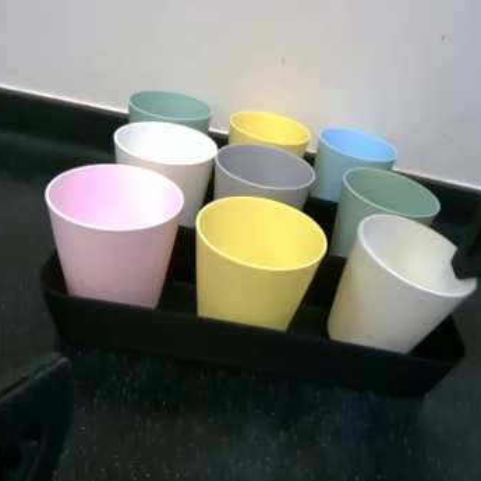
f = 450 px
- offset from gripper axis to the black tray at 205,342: Left 1.8 inches / down 3.7 inches.
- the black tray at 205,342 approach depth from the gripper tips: 5.6 inches.
